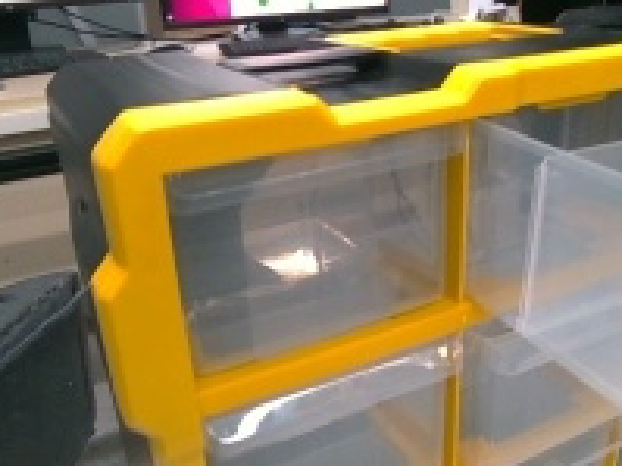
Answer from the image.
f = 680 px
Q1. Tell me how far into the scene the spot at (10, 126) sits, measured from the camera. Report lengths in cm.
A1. 122.4 centimeters

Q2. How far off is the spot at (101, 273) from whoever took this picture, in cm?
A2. 21.2 centimeters

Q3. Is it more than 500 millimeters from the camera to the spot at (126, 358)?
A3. No

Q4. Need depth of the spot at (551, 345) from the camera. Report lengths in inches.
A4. 9.7 inches

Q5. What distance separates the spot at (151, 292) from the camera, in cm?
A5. 21.2 centimeters

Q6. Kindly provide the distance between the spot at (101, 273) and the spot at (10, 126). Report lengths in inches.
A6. 44.5 inches

